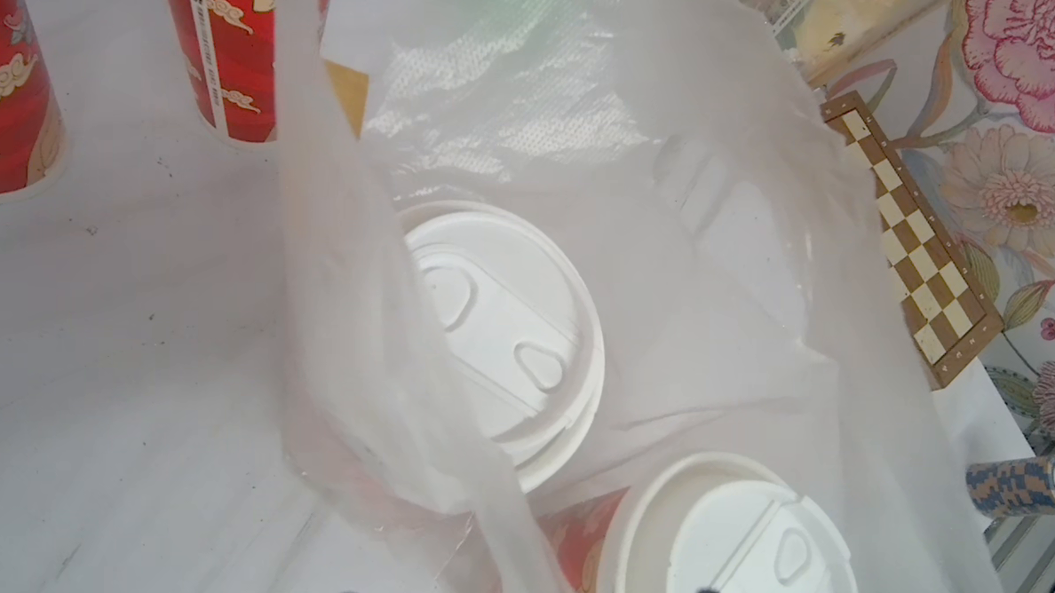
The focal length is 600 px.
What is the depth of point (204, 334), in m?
0.310
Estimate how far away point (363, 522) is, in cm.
31.0
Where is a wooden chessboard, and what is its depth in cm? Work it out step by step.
Pixel: (950, 316)
Opposite edges: (845, 95), (971, 359)
Size in pixels = √((971 - 845)² + (359 - 95)²) = 293 px
True size ≈ 24.4 cm
Depth = focal length × true size / size in pixels = 600 × 24.4 / 293 = 50.0 cm
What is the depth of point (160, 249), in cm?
31.5
